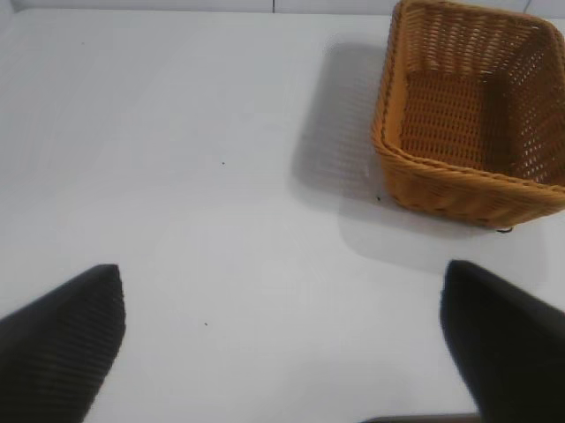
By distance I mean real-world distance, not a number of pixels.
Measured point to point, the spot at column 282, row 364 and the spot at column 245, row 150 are 23.0 centimeters apart.
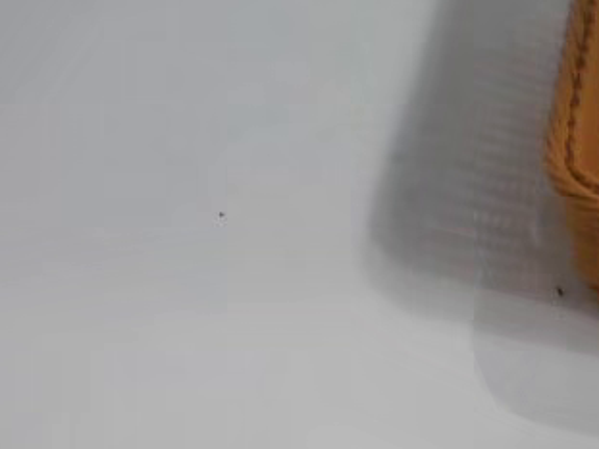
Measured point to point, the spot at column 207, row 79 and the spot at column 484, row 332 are 21.6 centimeters apart.
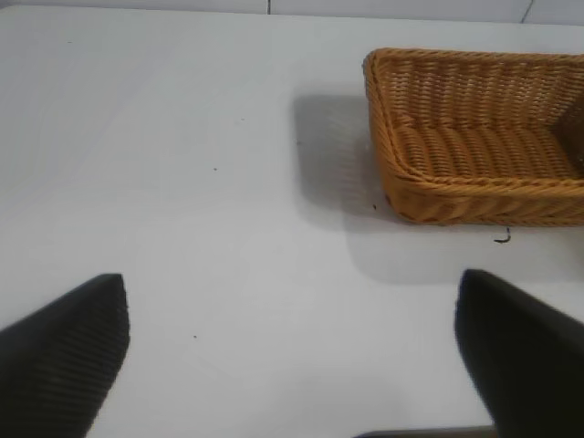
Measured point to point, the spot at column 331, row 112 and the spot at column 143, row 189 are 22.7 centimeters apart.
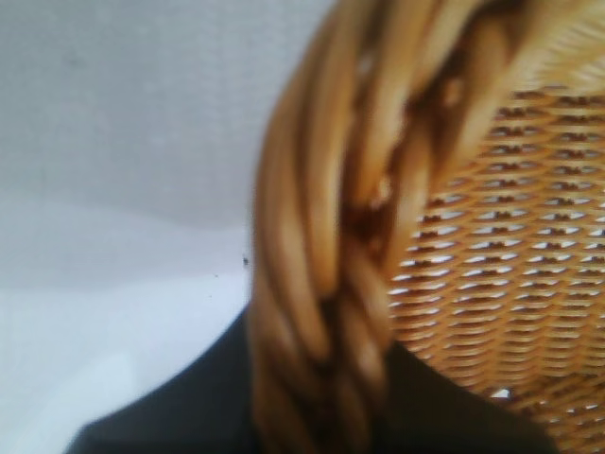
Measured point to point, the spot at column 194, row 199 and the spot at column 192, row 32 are 6.8 centimeters apart.
